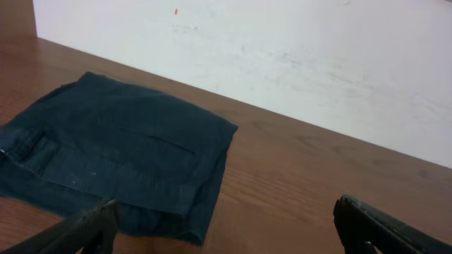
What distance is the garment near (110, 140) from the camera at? 28.2 cm.
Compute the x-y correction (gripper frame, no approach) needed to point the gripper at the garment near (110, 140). Left by 14.4 cm and down by 6.6 cm.
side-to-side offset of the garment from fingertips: Left by 14.4 cm.
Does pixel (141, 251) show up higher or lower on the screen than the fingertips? Lower.
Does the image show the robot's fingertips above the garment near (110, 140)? No.
